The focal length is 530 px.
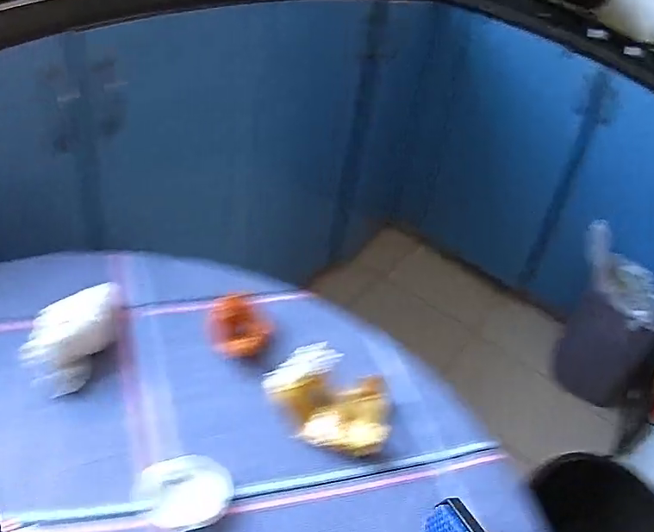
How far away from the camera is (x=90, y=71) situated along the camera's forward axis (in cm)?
52.8

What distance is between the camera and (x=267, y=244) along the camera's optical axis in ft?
3.525

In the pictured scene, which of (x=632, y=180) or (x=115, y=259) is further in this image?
(x=632, y=180)

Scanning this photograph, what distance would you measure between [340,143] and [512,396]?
70.7cm

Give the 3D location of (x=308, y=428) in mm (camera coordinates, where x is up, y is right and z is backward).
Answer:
(-95, -10, -304)

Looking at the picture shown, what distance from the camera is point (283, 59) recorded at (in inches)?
33.04

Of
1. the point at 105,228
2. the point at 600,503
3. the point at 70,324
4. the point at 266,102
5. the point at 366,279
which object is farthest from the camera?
the point at 366,279

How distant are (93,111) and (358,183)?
0.841 m

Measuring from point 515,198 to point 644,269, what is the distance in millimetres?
404

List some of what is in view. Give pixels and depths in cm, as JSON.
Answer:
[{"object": "yellow bag", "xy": [331, 400], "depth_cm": 31.0}, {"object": "white lid", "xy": [186, 492], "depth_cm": 25.3}, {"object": "orange scrap", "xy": [240, 324], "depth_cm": 35.5}, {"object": "white wad", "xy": [77, 331], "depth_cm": 29.8}]

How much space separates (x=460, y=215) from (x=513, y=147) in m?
0.274

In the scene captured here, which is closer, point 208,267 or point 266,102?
point 208,267

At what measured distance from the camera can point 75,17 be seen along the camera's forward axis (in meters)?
0.484

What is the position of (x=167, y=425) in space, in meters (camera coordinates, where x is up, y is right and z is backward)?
(-0.092, -0.092, -0.289)

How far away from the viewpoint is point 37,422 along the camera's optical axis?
10.61 inches

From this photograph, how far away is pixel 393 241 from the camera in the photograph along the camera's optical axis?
163.3 centimetres

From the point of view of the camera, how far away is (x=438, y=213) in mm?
1573

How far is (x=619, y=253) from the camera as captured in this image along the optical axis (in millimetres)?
1288
